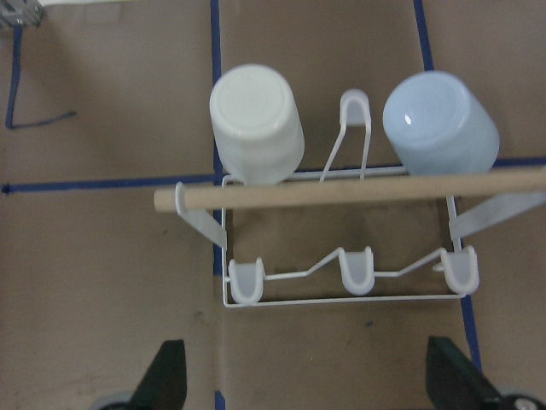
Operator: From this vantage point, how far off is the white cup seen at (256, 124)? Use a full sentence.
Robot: The picture puts the white cup seen at (256, 124) at a depth of 10 inches.
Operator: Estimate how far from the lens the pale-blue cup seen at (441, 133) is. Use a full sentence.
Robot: The pale-blue cup seen at (441, 133) has a depth from the camera of 10 inches.
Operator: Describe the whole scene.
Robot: A white wire rack with a wooden rod across it stands on a brown surface marked with blue lines. Two upside-down cups, one white and one pale blue, are at the rack. Dark gripper fingers show at the bottom edge of the photo.
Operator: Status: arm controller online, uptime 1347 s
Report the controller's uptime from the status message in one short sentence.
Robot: The controller's uptime is 1347 s.
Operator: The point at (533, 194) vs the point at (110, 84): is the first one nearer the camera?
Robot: yes
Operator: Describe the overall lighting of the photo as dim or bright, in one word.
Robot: Dim
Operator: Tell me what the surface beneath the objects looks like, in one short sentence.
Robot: It is a flat brown surface marked with blue lines.
